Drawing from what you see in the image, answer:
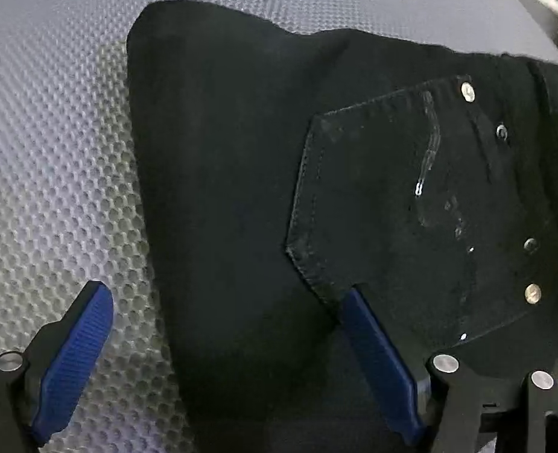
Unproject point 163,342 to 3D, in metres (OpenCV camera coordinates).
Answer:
(-0.045, 0.048, 0.141)

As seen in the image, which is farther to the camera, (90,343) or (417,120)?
(417,120)

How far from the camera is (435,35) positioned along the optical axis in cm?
28.8

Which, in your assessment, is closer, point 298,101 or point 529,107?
point 298,101

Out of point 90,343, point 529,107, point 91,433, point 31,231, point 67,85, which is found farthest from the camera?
point 529,107

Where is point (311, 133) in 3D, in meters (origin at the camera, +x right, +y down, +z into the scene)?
(0.015, -0.041, 0.162)

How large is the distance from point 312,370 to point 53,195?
0.14 meters

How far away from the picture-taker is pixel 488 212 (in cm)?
18.3

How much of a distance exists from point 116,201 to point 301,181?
0.08 meters

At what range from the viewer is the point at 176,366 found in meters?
0.13

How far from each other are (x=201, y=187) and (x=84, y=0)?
175mm

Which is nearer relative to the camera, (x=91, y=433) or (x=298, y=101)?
(x=91, y=433)

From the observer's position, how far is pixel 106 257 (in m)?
0.15

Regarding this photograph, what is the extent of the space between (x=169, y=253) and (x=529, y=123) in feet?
0.75

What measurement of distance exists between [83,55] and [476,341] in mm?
259

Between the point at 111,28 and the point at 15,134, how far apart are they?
0.09 m

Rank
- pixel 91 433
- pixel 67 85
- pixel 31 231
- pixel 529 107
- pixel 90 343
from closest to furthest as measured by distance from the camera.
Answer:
pixel 90 343, pixel 91 433, pixel 31 231, pixel 67 85, pixel 529 107

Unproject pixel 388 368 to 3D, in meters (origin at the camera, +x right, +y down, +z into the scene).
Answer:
(0.028, 0.035, 0.085)

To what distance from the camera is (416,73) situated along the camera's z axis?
18.5cm

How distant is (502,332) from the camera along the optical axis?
0.526 feet

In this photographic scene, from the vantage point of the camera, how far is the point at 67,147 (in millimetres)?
157

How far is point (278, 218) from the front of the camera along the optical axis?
147 millimetres

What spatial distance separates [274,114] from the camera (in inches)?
6.31
